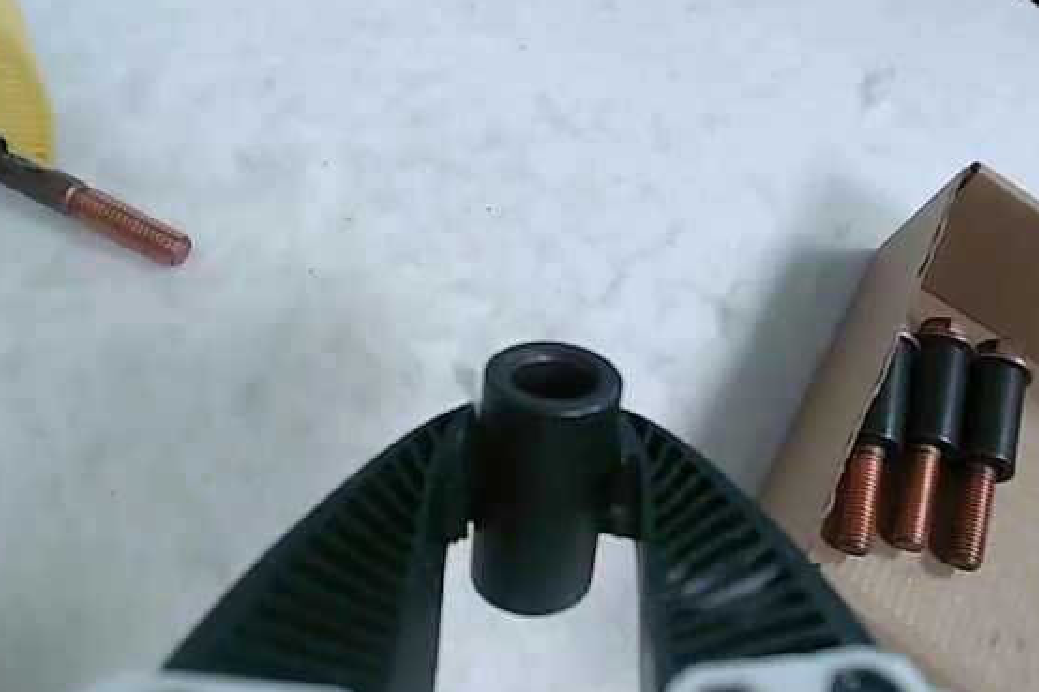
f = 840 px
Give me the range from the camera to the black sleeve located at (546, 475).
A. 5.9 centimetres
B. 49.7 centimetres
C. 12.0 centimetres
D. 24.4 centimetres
C.
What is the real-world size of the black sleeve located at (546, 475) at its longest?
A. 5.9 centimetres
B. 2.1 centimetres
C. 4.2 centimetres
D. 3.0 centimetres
C.
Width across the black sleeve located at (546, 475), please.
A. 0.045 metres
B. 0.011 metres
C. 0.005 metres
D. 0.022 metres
D.
